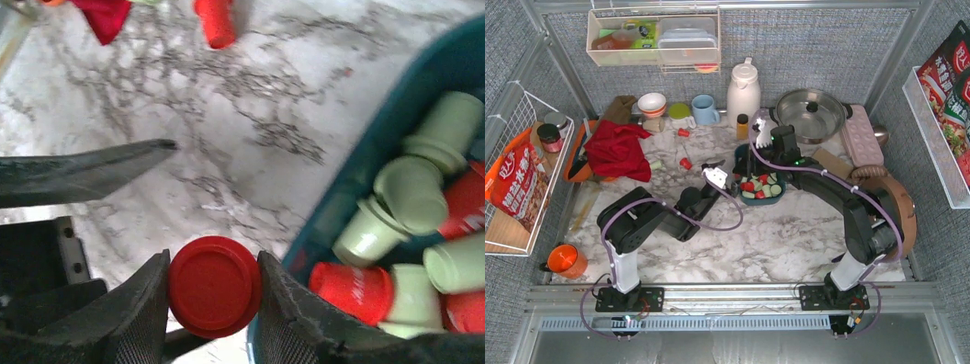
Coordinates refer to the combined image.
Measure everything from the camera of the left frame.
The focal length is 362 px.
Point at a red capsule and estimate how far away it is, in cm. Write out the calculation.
Position in the image: (213, 285)
Edge pixels: (215, 236), (215, 338)
Span in the image = 338 - 236 = 102 px
Physical span ≈ 3.5 cm
Depth = focal length × physical span / span in the image = 362 × 3.5 / 102 = 12.4 cm
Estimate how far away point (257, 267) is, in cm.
12.7
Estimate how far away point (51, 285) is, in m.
0.184
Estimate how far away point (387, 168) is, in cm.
21.7
